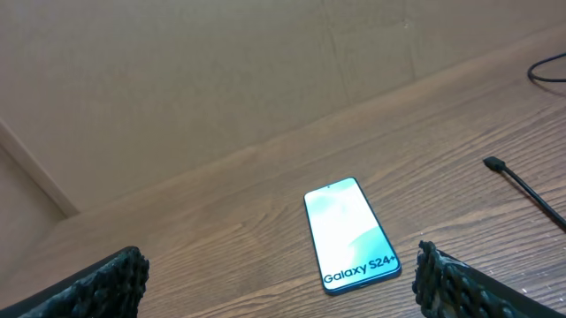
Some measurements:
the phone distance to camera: 283mm.
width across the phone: 73mm.
